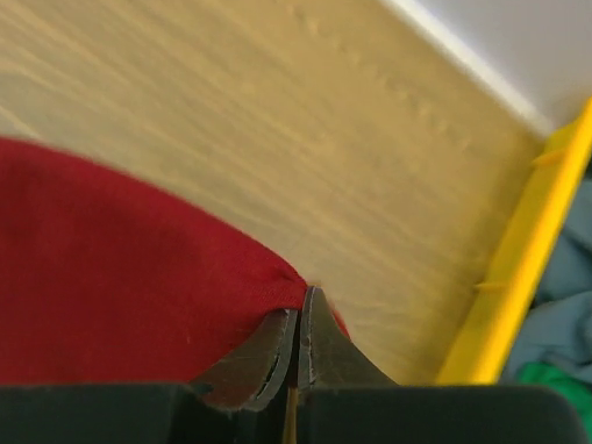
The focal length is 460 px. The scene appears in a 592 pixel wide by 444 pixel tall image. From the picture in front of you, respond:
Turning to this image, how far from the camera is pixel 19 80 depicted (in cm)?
27.8

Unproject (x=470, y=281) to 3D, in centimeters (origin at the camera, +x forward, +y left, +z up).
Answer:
(34.9, -13.6, -4.7)

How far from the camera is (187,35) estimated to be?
0.32 m

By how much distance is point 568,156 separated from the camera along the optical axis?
1.070ft

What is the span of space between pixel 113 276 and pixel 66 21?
16.3 cm

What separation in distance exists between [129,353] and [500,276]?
0.25 m

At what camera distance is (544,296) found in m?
0.33

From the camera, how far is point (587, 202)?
32.8 cm

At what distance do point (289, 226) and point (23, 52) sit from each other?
190mm

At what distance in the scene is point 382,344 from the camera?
317 mm

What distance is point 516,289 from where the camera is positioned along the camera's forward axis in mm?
285

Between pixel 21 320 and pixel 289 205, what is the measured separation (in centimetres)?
17.1

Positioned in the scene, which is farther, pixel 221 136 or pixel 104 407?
pixel 221 136

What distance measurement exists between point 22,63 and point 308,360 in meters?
0.28

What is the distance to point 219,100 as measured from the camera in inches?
12.37

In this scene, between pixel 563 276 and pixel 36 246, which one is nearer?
pixel 36 246

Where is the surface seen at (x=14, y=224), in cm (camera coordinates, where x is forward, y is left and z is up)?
(26.0, 15.6, -0.2)

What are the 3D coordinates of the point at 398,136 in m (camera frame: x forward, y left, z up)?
(0.353, -0.079, 0.066)

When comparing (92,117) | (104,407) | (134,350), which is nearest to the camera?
(104,407)

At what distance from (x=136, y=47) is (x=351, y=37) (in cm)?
15.7

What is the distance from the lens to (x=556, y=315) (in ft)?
1.03

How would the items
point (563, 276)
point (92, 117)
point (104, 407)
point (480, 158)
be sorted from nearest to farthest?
1. point (104, 407)
2. point (92, 117)
3. point (563, 276)
4. point (480, 158)

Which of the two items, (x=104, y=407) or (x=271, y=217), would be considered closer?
(x=104, y=407)
